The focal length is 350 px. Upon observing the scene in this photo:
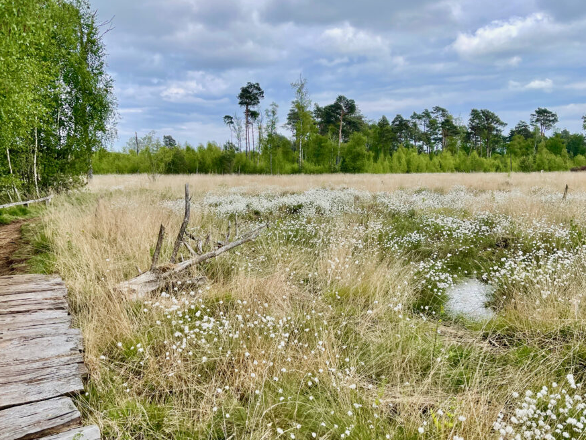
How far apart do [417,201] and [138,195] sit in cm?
1226

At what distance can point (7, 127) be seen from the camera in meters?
7.91

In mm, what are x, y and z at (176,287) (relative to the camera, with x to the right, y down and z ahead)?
(-1804, 1042, 5343)

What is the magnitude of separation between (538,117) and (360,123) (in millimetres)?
38370

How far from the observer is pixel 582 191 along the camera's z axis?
16.0m

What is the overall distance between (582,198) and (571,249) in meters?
7.80

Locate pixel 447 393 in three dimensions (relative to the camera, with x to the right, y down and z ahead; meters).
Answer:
(1.54, 1.72, 3.35)

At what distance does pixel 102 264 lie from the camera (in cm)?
613

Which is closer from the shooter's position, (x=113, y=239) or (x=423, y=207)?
(x=113, y=239)

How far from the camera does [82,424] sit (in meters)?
2.67

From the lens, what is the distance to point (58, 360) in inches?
122

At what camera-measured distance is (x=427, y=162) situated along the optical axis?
49871 millimetres

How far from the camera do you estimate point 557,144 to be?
5285 centimetres

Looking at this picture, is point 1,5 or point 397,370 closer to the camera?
point 397,370

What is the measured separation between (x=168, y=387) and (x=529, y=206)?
39.4ft

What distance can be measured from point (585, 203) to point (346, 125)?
4468 centimetres

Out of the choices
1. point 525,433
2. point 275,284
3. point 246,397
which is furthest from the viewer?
point 275,284

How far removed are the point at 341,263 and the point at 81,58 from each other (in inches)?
726

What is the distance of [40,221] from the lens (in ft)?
34.5

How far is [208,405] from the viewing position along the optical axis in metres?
3.11

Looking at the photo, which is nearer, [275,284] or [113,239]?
[275,284]

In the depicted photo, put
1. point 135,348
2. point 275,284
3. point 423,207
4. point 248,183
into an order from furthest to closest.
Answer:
point 248,183 → point 423,207 → point 275,284 → point 135,348

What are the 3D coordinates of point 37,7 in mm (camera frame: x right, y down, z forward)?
(-6022, -4991, 8452)
